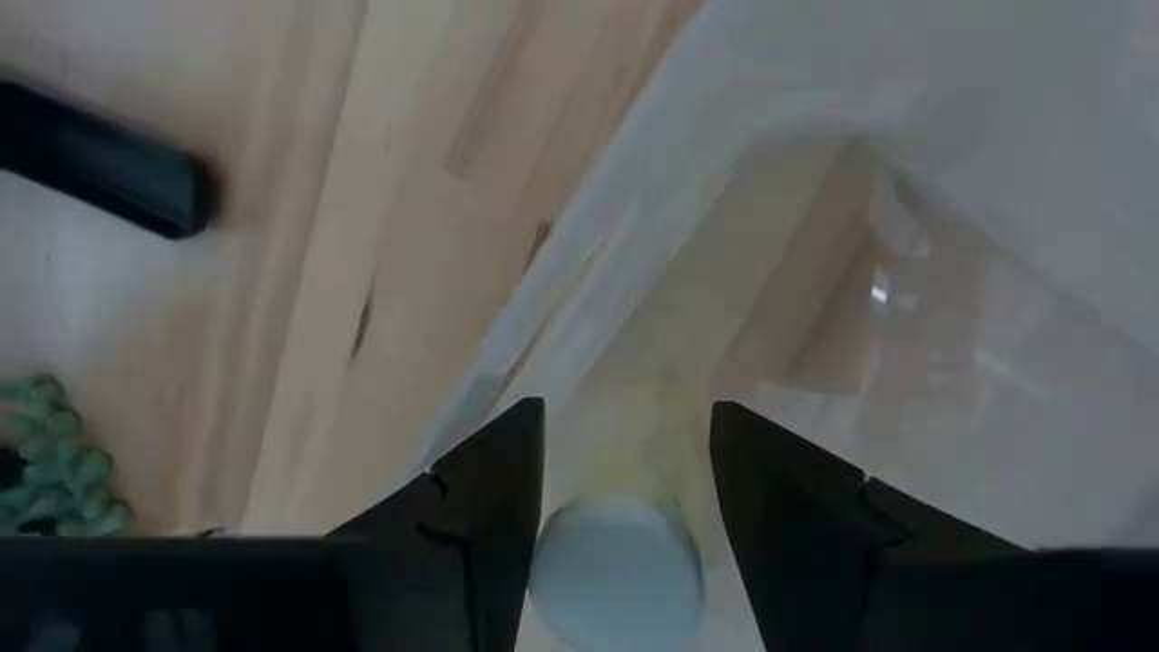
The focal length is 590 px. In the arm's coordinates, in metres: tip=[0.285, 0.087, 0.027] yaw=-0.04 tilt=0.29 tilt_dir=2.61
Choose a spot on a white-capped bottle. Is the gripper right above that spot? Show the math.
White-capped bottle: at (616, 565)
Where the gripper would land: (638, 434)
Gap right in the image: about 0.001 m
Gap up in the image: about -0.010 m
Image right, in the arm's axes = (cos(yaw), sin(yaw)) = (cos(-0.04), sin(-0.04)) = (0.999, -0.040)
Image up, in the arm's axes = (-sin(yaw), cos(yaw)) = (0.040, 0.999)
Move = gap right * image right + gap up * image up = 0.001 * (0.999, -0.040) + (-0.010) * (0.040, 0.999) = (0.001, -0.010) m
Target = tip + move = (0.285, 0.087) + (0.001, -0.010) = (0.286, 0.077) m
Distance to move = sqrt(0.001^2 + (-0.010)^2) = 0.010 m
Lined up (within 0.02 m)? 0.010 < 0.02, so yes
